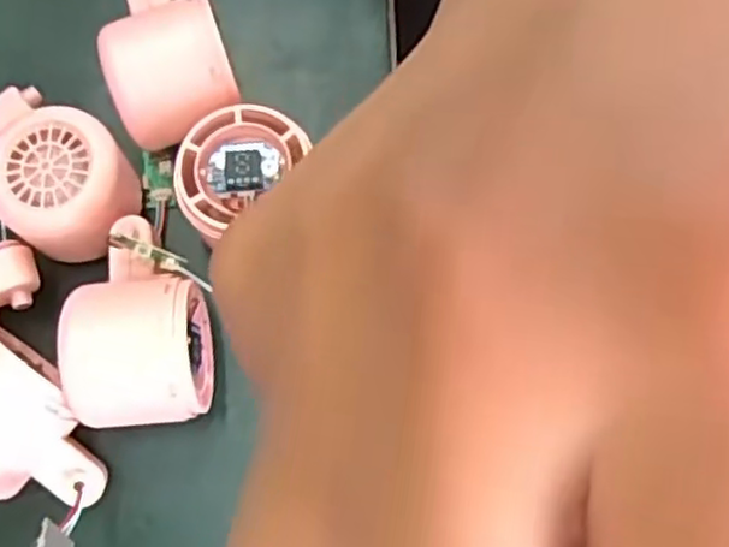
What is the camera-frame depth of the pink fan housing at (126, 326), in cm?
35.2
